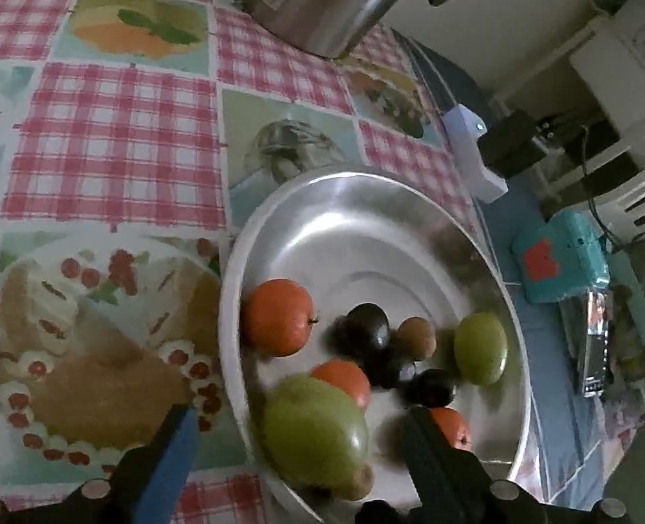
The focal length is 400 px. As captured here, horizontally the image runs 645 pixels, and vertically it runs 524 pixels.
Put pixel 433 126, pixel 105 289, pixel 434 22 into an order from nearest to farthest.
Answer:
pixel 105 289 < pixel 433 126 < pixel 434 22

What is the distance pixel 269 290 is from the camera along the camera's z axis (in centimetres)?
17.6

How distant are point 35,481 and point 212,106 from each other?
0.773 feet

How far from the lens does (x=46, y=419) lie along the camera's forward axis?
122mm

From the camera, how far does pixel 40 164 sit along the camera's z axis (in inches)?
6.40

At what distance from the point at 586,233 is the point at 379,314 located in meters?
0.27

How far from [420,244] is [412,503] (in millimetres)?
176

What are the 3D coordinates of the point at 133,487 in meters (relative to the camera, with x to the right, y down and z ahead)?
(-0.040, 0.048, 0.068)

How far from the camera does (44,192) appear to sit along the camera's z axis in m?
0.16

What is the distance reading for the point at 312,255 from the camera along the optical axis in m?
0.23

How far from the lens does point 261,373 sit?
0.18 metres

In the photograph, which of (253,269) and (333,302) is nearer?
(253,269)

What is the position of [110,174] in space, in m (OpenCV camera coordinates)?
(-0.110, -0.049, 0.183)

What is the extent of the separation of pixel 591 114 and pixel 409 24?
36.7cm

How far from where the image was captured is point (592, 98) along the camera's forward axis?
1.783 ft

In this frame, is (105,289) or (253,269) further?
(253,269)

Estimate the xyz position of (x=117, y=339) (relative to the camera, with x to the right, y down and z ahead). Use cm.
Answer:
(-8.9, 3.2, 15.4)

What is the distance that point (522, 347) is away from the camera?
0.882 ft

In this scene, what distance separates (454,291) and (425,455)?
21.2cm

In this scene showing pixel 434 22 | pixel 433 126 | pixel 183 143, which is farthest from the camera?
pixel 434 22

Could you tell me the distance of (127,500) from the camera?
0.06 meters

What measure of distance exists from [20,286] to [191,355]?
0.09 metres

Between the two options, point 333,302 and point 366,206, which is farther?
point 366,206
